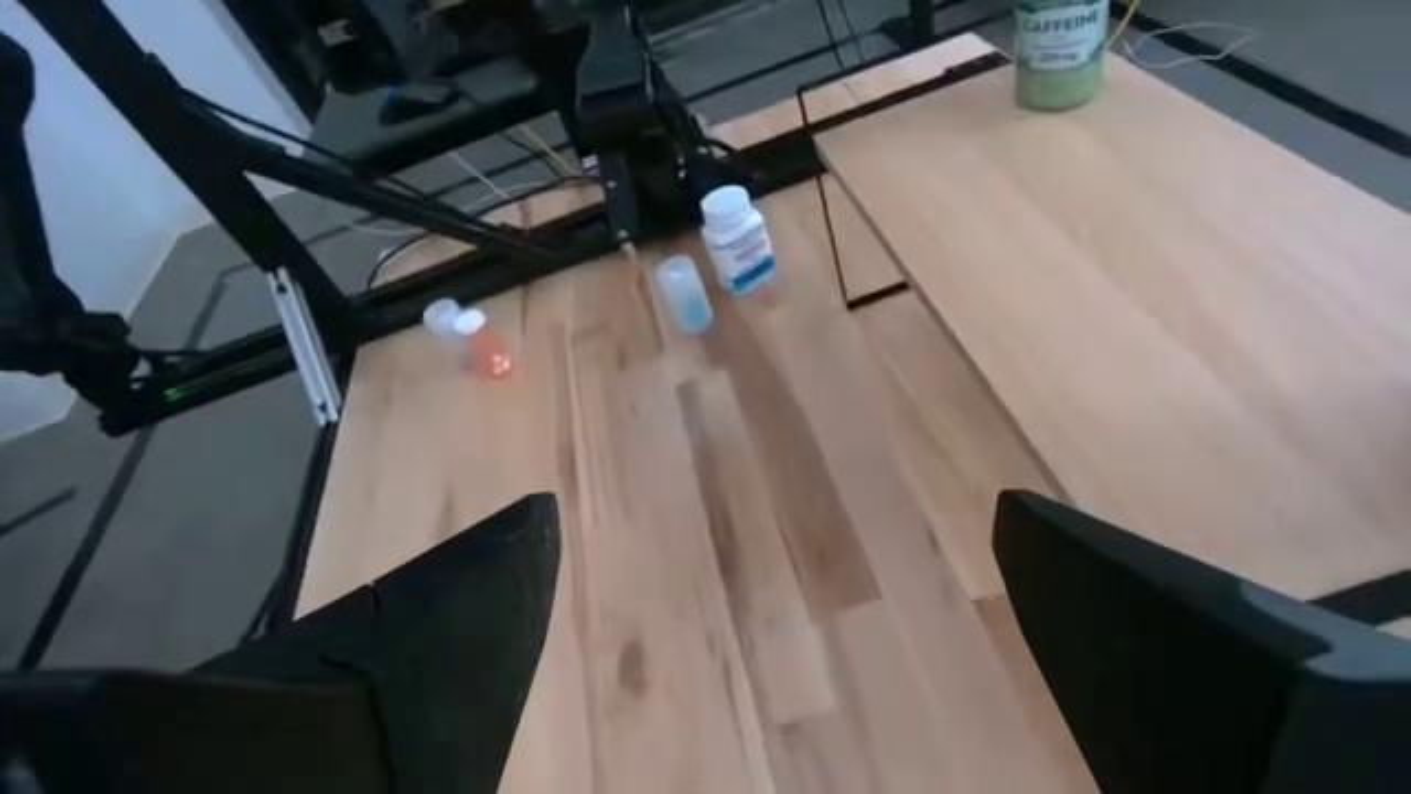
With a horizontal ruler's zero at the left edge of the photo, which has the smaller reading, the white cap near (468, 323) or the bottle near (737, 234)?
The white cap.

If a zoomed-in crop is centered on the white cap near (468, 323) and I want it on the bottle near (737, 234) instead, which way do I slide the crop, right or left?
Right.

